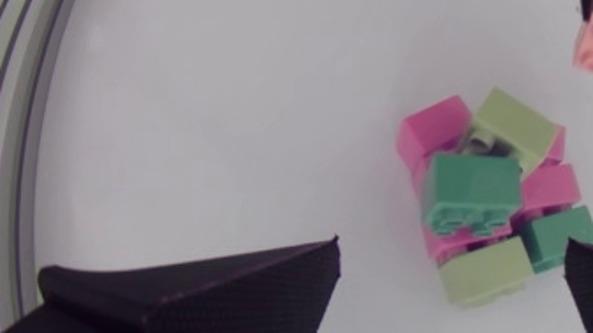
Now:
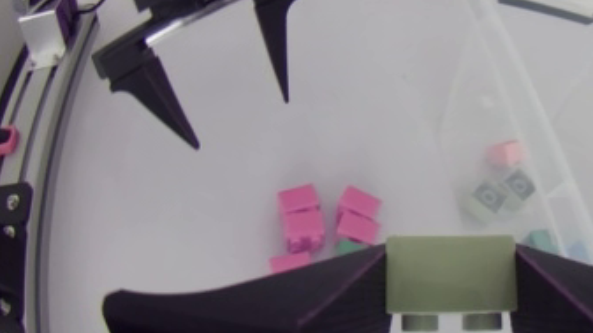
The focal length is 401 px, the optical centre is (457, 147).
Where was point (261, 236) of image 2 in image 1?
[371, 185]
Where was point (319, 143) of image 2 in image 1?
[447, 32]
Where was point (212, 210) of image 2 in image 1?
[282, 145]
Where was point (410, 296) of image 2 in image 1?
moved
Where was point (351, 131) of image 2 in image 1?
[489, 16]
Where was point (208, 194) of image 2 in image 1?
[274, 119]
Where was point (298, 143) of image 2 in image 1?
[415, 32]
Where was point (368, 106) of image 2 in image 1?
out of view
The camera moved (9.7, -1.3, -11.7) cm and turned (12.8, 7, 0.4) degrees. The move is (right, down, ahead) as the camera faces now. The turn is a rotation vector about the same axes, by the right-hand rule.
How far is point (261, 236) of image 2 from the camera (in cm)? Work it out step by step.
Same point in image 1: (371, 185)
Lens distortion: too large to triangulate
Depth by eye ≈ 29.7 cm
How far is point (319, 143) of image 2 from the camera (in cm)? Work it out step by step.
Same point in image 1: (447, 32)
Lens distortion: too large to triangulate
Depth by eye ≈ 37.5 cm
